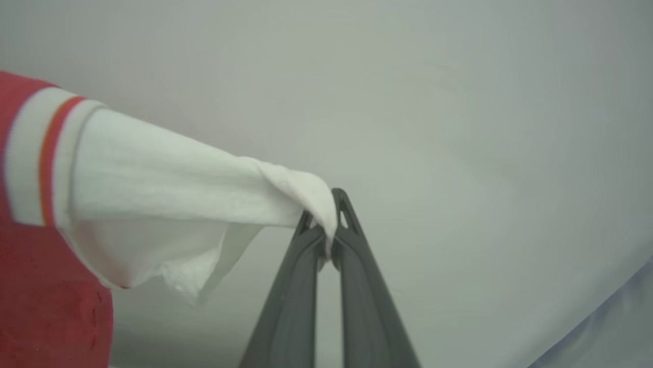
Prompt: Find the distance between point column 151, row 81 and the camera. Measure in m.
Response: approximately 0.307 m

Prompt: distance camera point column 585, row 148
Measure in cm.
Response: approximately 40.0 cm

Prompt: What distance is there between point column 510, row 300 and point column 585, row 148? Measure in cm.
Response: approximately 34.9 cm

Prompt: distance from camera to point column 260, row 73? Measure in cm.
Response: approximately 31.7 cm

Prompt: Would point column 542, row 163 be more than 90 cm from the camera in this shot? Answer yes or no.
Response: no

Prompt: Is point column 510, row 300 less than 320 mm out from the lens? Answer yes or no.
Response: no

